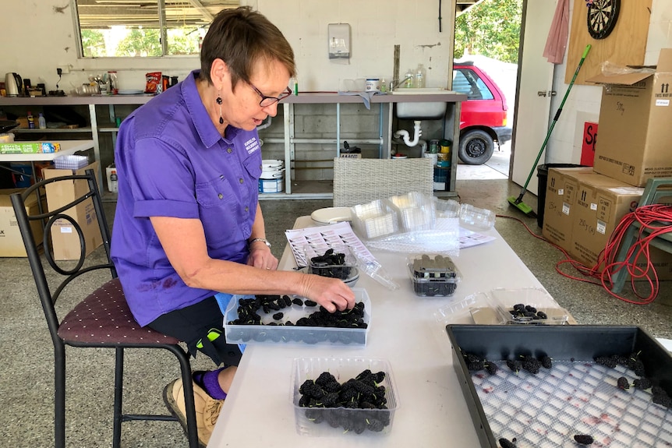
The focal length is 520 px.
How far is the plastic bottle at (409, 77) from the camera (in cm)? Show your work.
Endpoints: (409, 70), (408, 88)
Real span ≈ 19.4 cm
Span in the image = √((409 − 408)² + (88 − 70)²) = 18 px
Distance from the camera = focal length × real span / span in the image = 520 × 19.4 / 18 = 560.4 cm
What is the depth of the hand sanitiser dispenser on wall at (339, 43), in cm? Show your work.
Endpoints: (339, 23), (339, 59)
Real span ≈ 37.8 cm
Span in the image = 59 − 23 = 36 px
Distance from the camera = focal length × real span / span in the image = 520 × 37.8 / 36 = 546.0 cm
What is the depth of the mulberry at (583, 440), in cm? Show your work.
Endpoints: (573, 439), (594, 440)
Real span ≈ 3.3 cm
Span in the image = √((594 − 573)² + (440 − 439)²) = 21 px
Distance from the camera = focal length × real span / span in the image = 520 × 3.3 / 21 = 81.7 cm
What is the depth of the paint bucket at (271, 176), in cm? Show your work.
Endpoints: (271, 159), (271, 193)
Real span ≈ 34.9 cm
Span in the image = 193 − 159 = 34 px
Distance from the camera = focal length × real span / span in the image = 520 × 34.9 / 34 = 533.8 cm
